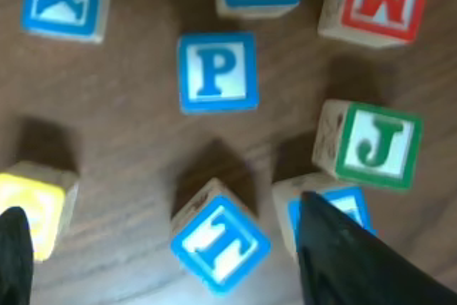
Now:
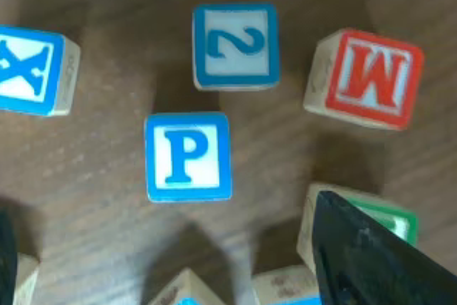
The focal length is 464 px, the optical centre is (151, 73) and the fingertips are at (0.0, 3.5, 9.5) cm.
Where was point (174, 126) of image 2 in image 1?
[205, 44]
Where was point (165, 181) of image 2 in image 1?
[198, 95]
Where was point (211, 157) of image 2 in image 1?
[238, 72]
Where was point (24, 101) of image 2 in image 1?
[67, 26]
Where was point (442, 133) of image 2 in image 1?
[443, 53]
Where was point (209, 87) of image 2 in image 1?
[235, 10]
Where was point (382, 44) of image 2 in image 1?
out of view
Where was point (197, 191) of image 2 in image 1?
[226, 102]
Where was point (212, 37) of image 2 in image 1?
out of view
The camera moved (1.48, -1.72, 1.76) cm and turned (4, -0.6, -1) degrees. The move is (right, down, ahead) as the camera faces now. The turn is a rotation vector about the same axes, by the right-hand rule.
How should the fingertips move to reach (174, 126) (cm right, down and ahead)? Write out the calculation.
Same point in image 1: (205, 44)
Lens distortion: small
With the camera's turn undone = (205, 44) rotated by (-4, 0.6, 1) degrees = (210, 77)
Parallax in y = 77 - 126 = -49 px
Pixels from centre = 77 - 73 = 4 px
Depth = (focal length × move down - pixels from centre × move ahead) / parallax = (464 × (-1.72) - 4 × 1.76) / (-49) = (-798.08 - 7.04) / (-49) = -805.12 / (-49) = 16.4 cm
Right of the camera = (x - centre x) × depth / focal length = (174 - 151) × 16.4 / 464 = 0.8 cm
Down from the camera = (y - centre y) × depth / focal length = (126 - 73) × 16.4 / 464 = 1.9 cm
From the fingertips = (right, down, depth) - fingertips = (0.8, 1.9, 16.4) - (0.0, 3.5, 9.5) = (0.8, -1.6, 6.9) cm
Between the fingers? no
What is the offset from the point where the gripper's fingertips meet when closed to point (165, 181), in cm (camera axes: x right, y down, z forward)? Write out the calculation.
Same point in image 1: (198, 95)
Lens distortion: small
With the camera's turn undone = (198, 95) rotated by (-4, 0.6, 1) degrees = (203, 129)
Parallax in y = 129 - 181 = -52 px
Pixels from centre = 129 - 73 = 56 px
Depth = (focal length × move down - pixels from centre × move ahead) / parallax = (464 × (-1.72) - 56 × 1.76) / (-52) = (-798.08 - 98.56) / (-52) = -896.64 / (-52) = 17.2 cm
Right of the camera = (x - centre x) × depth / focal length = (165 - 151) × 17.2 / 464 = 0.5 cm
Down from the camera = (y - centre y) × depth / focal length = (181 - 73) × 17.2 / 464 = 4.0 cm
From the fingertips = (right, down, depth) - fingertips = (0.5, 4.0, 17.2) - (0.0, 3.5, 9.5) = (0.5, 0.5, 7.7) cm
Between the fingers? no
